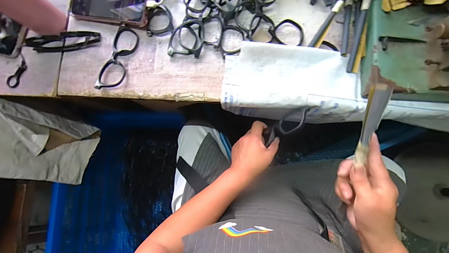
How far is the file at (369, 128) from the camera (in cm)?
27.2
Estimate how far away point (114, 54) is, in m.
0.38
